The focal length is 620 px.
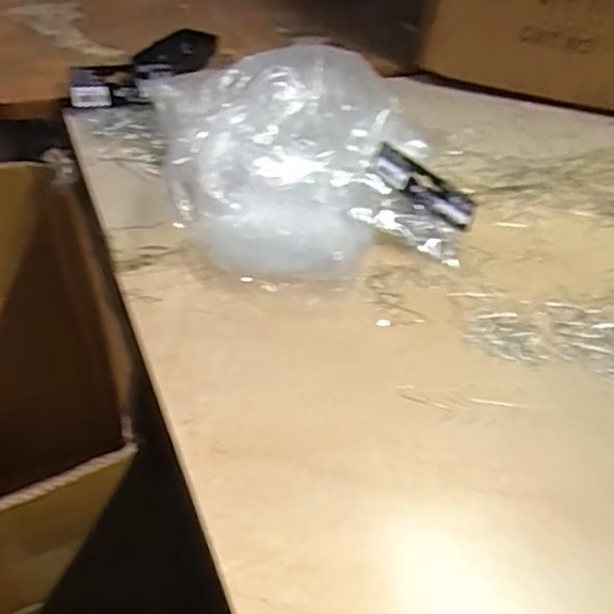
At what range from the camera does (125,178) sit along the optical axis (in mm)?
531

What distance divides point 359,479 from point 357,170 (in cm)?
26.9

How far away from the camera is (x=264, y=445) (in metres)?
0.352

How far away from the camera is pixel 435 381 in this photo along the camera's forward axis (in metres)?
0.398

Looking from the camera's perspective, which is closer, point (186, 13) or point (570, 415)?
point (570, 415)

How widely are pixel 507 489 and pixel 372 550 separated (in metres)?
0.086

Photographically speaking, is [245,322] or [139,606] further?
[139,606]

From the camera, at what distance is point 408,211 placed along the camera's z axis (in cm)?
50.6

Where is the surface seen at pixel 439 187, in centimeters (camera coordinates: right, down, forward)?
(11.5, -10.4, 53.6)

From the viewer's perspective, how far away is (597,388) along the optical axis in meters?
0.404

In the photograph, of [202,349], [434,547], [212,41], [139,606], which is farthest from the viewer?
[212,41]

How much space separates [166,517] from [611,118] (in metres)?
0.640

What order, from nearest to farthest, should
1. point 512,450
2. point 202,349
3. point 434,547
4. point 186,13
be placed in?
point 434,547
point 512,450
point 202,349
point 186,13

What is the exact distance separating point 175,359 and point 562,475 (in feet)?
0.793

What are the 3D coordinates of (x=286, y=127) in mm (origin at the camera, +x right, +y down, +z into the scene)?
(-17, -150, 515)

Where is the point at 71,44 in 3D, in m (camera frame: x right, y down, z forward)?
(-0.263, -0.294, 0.692)

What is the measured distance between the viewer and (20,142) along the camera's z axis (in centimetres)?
65.3

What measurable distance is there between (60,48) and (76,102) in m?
0.140

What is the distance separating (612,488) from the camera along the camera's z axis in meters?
0.348

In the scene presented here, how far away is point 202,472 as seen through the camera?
0.334m

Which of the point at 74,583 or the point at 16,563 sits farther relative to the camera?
the point at 74,583

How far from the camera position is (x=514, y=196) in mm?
573

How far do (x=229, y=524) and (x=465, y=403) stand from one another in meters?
0.164
